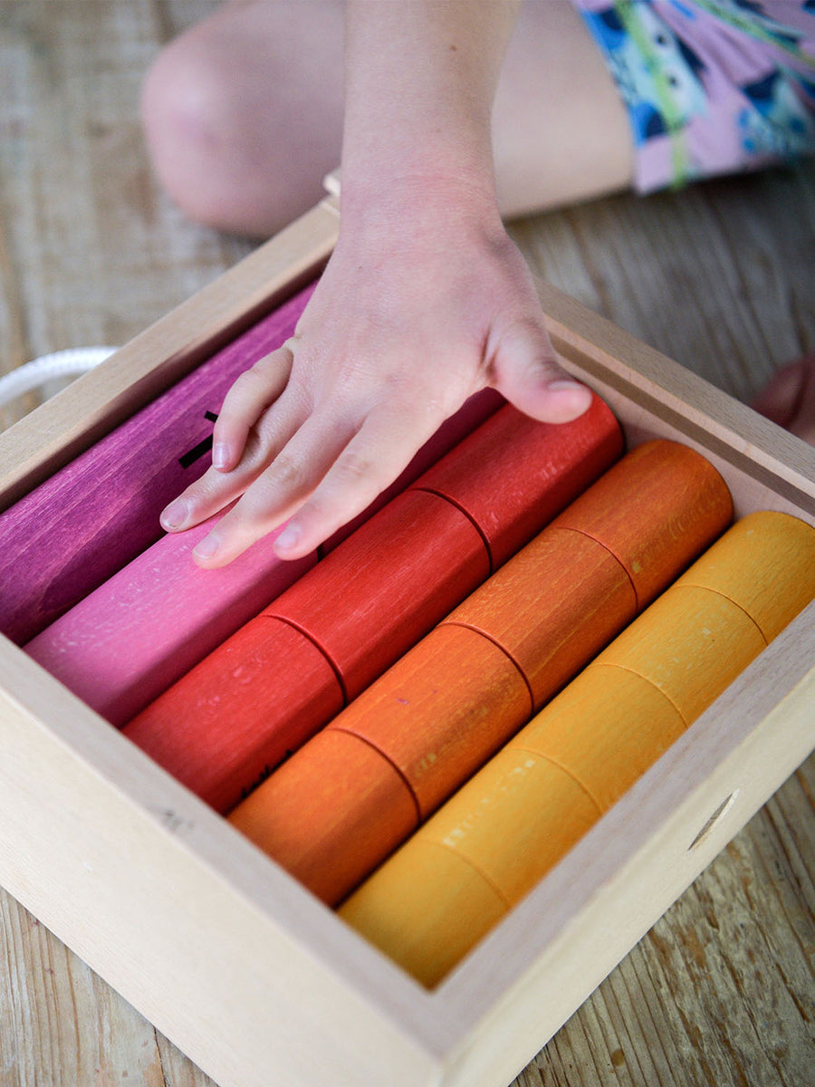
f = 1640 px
Find the true width of the yellow wooden cylinder at [688, 646]. Roughly is fine.
=> 4 cm
